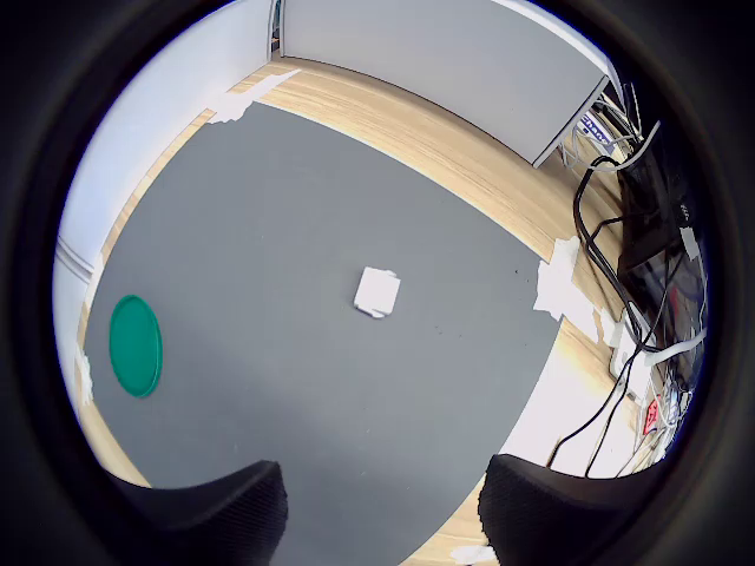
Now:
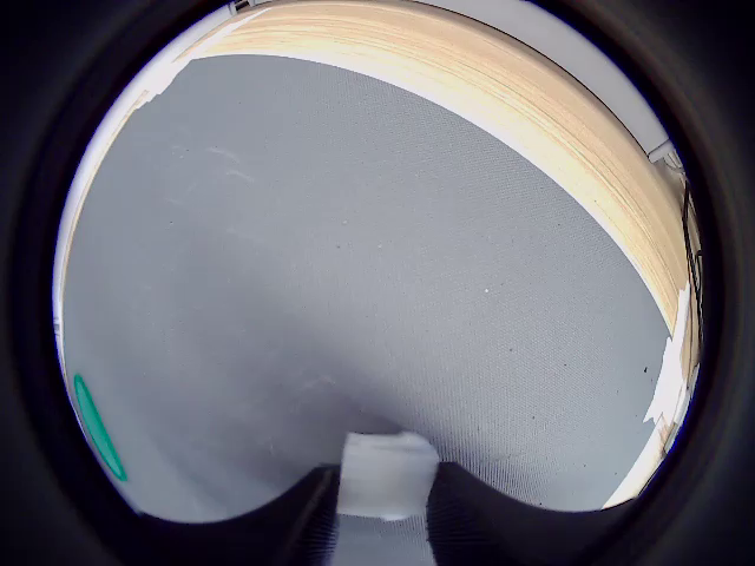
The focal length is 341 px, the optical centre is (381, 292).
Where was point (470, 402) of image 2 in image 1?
[408, 263]
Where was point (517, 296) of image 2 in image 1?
[424, 228]
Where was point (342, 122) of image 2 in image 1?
[357, 166]
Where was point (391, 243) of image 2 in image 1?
[376, 209]
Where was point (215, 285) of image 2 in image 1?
[306, 221]
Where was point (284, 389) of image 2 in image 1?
[336, 257]
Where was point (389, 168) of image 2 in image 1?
[376, 185]
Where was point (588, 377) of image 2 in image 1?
[466, 263]
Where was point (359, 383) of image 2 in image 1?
[365, 254]
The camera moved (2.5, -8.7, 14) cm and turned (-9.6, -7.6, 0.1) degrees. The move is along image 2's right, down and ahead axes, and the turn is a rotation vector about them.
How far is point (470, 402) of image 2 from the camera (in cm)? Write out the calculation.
In image 1: (408, 263)
Lens distortion: too large to triangulate
Depth ~ 8.2 cm
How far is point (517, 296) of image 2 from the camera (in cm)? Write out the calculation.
In image 1: (424, 228)
Lens distortion: too large to triangulate
Depth ~ 8.4 cm
